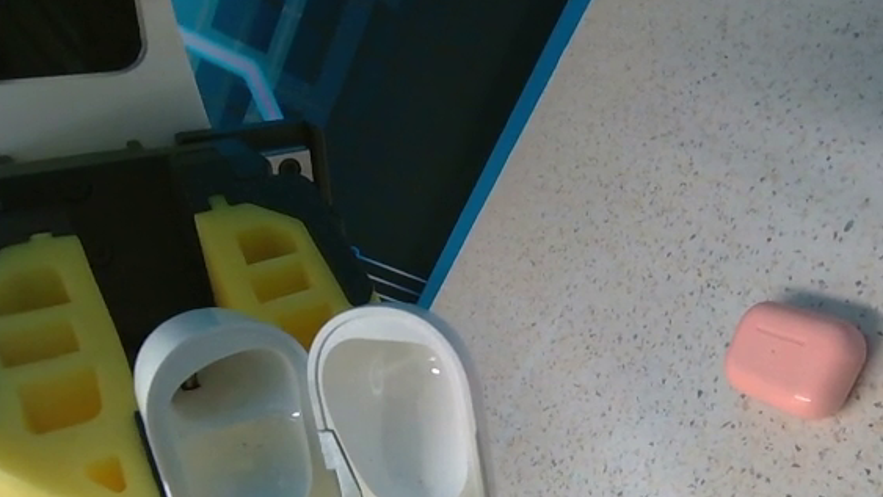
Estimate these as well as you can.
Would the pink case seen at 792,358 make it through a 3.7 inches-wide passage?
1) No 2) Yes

2

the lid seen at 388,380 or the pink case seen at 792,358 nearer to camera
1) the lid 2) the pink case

1

